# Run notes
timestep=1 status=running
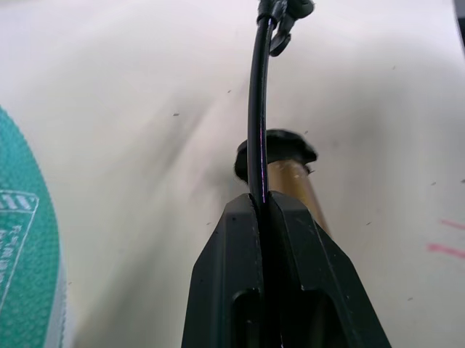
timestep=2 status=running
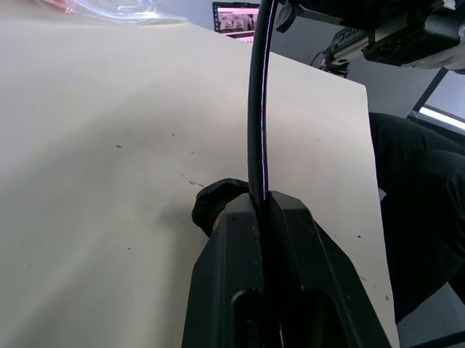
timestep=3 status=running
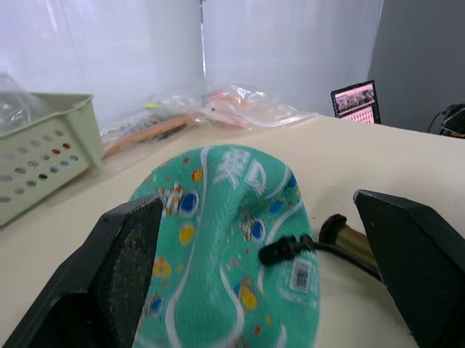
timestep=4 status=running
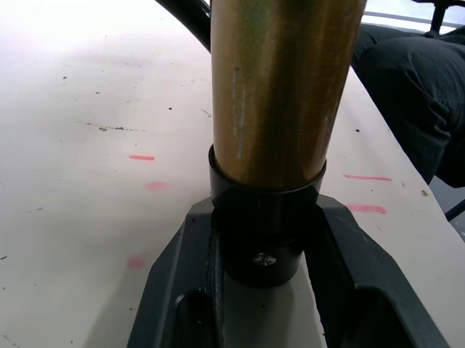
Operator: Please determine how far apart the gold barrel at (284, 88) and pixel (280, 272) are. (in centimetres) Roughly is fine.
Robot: around 6 cm
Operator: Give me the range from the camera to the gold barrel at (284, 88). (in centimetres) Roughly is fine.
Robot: around 5 cm
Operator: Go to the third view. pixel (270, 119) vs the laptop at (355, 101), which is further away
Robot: the laptop at (355, 101)
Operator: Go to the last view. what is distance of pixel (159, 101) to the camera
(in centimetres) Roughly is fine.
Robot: around 16 cm
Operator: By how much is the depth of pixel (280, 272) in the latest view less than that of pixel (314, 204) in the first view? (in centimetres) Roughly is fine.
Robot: 5 cm
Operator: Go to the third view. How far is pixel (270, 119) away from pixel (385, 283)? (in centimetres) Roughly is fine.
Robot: around 58 cm
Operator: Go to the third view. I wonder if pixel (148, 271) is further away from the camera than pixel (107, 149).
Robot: no
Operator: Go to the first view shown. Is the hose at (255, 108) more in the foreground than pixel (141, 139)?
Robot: yes
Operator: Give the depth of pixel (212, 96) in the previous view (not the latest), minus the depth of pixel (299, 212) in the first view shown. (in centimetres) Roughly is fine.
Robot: 64 cm
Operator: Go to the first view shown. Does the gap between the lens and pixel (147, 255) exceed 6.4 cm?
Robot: yes
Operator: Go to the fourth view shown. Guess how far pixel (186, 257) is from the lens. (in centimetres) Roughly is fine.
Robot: around 6 cm
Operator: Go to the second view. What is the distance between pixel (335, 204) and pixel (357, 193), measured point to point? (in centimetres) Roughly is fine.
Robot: around 3 cm
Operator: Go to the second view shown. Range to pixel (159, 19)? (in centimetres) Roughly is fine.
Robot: around 54 cm
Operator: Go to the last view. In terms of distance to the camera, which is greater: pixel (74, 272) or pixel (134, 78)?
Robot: pixel (134, 78)
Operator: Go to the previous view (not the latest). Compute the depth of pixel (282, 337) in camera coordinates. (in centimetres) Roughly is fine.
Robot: around 16 cm
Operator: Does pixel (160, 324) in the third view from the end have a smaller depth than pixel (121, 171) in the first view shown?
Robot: yes
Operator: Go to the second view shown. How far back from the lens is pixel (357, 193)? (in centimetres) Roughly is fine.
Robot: around 26 cm
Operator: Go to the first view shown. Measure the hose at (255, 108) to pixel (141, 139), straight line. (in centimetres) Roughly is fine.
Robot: around 11 cm
